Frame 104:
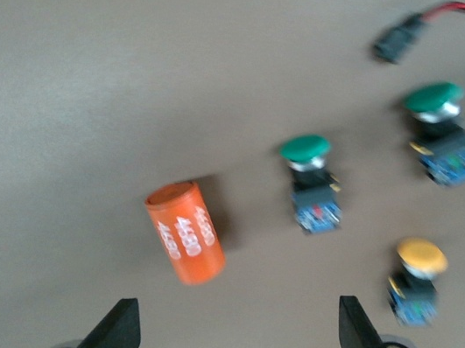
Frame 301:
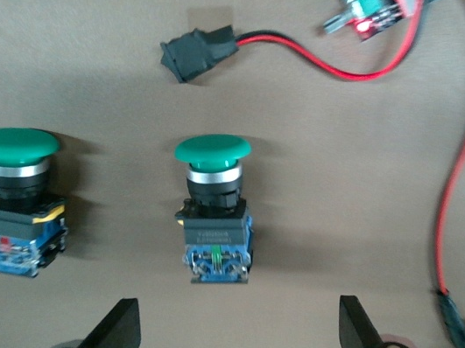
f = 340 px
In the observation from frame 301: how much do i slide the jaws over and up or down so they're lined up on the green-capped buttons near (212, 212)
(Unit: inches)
0.6 inches to the left; 1.7 inches up
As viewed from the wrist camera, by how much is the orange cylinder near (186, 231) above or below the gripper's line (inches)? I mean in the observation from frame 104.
0.3 inches up
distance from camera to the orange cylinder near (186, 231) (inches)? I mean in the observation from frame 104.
10.8 inches
